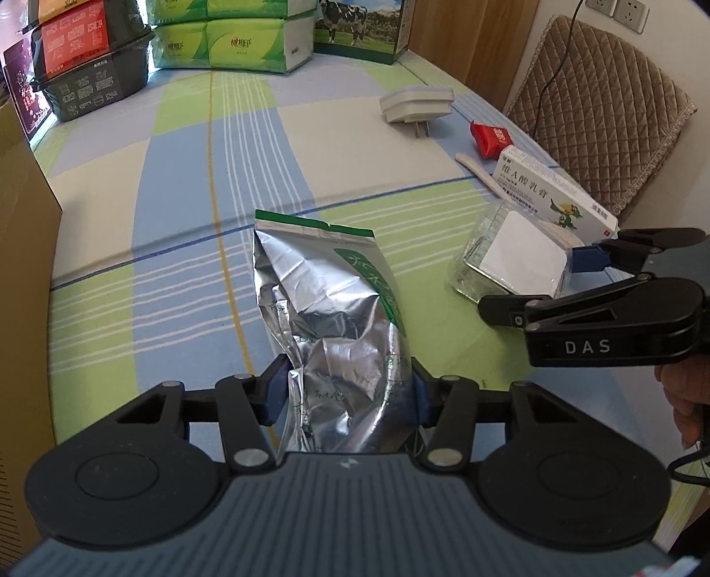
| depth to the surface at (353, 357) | 5.1 inches |
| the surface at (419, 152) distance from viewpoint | 11.8 inches |
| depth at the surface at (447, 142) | 12.4 inches |
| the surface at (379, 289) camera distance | 5.7 inches |
